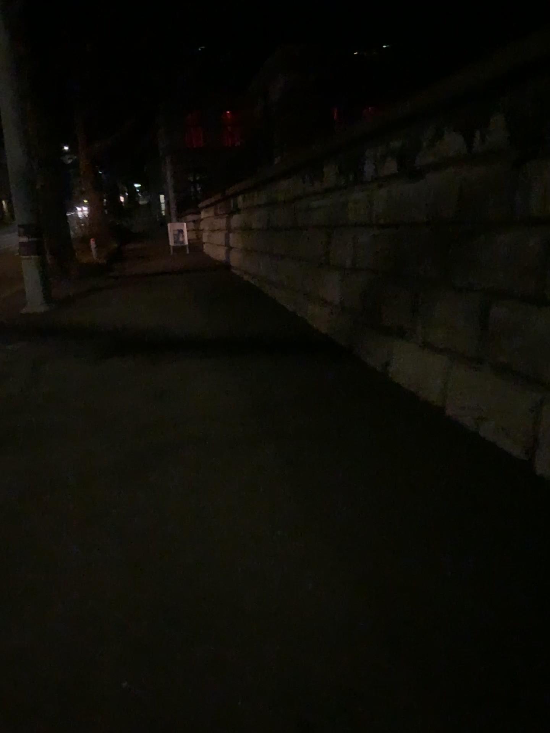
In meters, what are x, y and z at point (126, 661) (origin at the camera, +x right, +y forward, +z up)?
(-0.53, 2.17, -1.08)

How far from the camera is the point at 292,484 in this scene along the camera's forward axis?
11.5ft

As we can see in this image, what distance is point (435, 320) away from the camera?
4.70 metres

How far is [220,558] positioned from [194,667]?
696mm

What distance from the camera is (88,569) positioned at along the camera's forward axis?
278 centimetres

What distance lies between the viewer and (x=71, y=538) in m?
3.09

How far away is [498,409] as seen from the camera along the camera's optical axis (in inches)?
151

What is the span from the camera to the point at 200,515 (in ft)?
10.6

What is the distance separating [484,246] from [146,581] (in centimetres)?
292

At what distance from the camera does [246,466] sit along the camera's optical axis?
3.82 metres

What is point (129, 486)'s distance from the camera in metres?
3.64

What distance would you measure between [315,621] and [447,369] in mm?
2631

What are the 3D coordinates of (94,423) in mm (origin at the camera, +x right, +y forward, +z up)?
(-1416, 4816, -516)

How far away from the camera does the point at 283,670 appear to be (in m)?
2.07

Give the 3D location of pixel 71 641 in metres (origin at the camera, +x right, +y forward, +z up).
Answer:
(-0.76, 2.31, -1.07)
